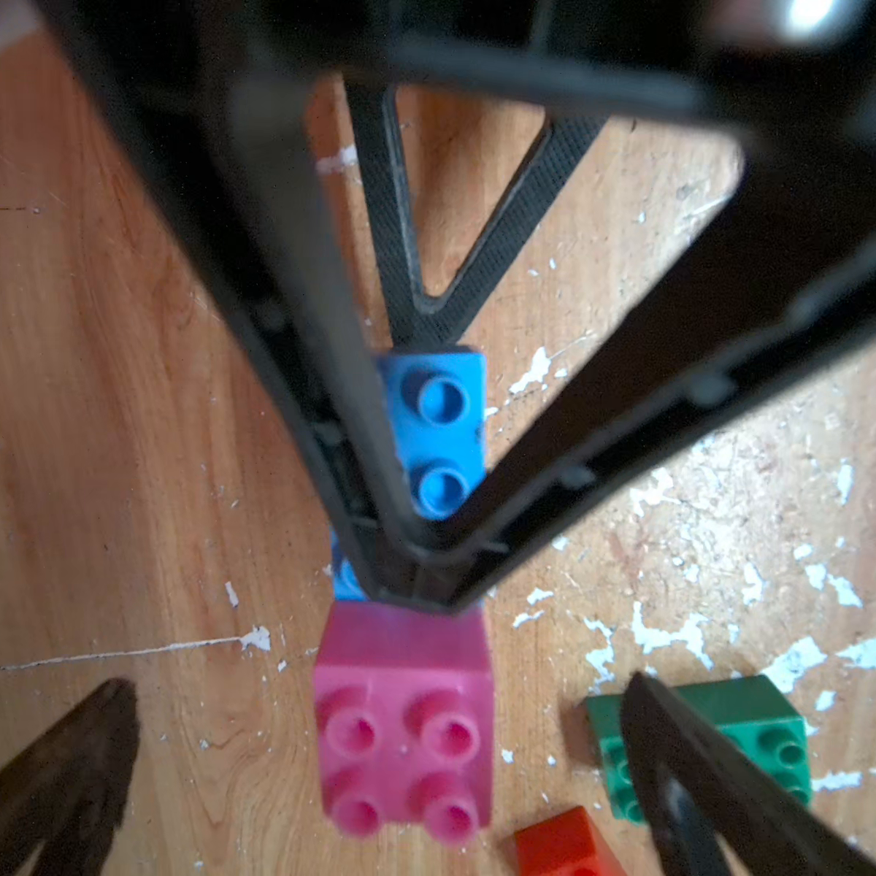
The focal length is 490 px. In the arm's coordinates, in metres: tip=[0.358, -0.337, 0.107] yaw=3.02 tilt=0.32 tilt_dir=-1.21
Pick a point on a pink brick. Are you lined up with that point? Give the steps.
Pink brick: at (405, 688)
Where the gripper would land: (371, 702)
Offset right in the picture: about 0.007 m
Offset up in the picture: about 0.009 m
Picture right, in the arm's axes = (cos(yaw), sin(yaw)) = (cos(3.02), sin(3.02)) = (-0.993, 0.121)
Picture up, in the arm's axes = (-sin(yaw), cos(yaw)) = (-0.121, -0.993)
Move = offset right * picture right + offset up * picture up = 0.007 * (-0.993, 0.121) + 0.009 * (-0.121, -0.993) = (-0.008, -0.008) m
Target = tip + move = (0.358, -0.337) + (-0.008, -0.008) = (0.350, -0.345) m
Length of the move = sqrt((-0.008)^2 + (-0.008)^2) = 0.011 m
Lined up (within 0.02 m)? 0.011 < 0.02, so yes
